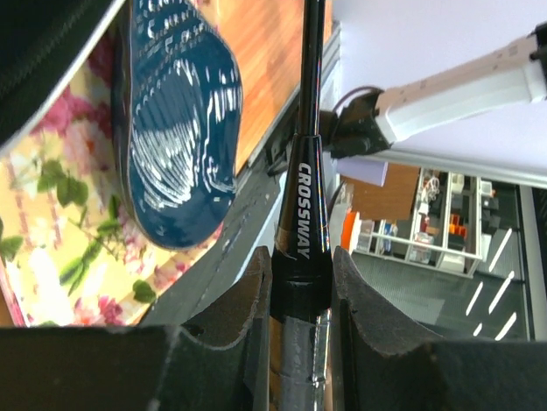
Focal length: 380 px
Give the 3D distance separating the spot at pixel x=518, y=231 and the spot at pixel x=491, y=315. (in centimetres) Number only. 106.4
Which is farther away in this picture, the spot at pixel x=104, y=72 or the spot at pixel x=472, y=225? spot at pixel x=472, y=225
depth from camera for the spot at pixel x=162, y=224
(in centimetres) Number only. 27.7
